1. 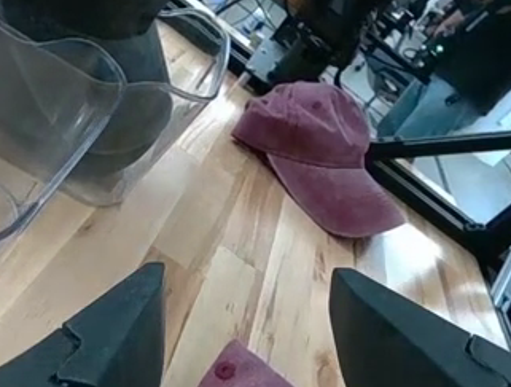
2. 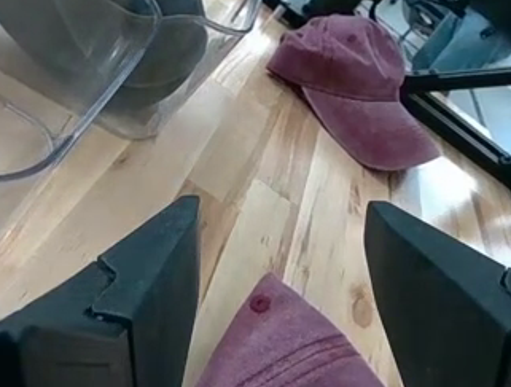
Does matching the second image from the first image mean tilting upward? No.
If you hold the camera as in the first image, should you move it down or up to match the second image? Down.
